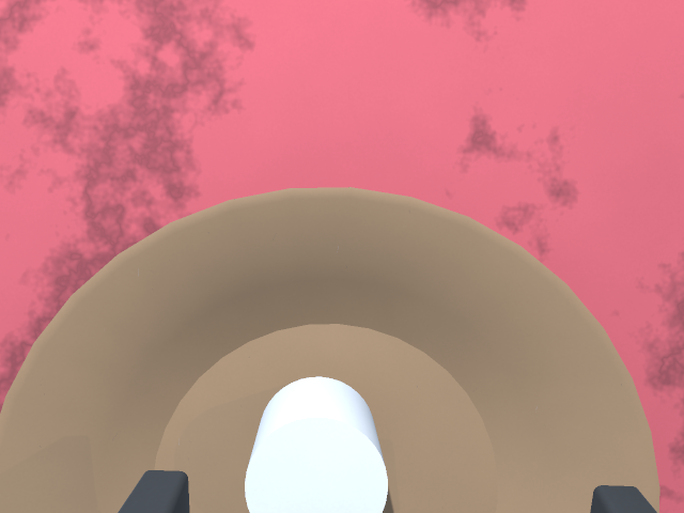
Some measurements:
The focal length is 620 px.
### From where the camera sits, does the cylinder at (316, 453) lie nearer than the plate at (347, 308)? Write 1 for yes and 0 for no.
1

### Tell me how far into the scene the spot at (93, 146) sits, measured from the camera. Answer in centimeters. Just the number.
18.7

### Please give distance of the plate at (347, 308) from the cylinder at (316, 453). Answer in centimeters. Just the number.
4.8

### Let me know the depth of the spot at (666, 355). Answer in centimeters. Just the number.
19.9

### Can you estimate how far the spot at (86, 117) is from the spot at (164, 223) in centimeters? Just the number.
3.9

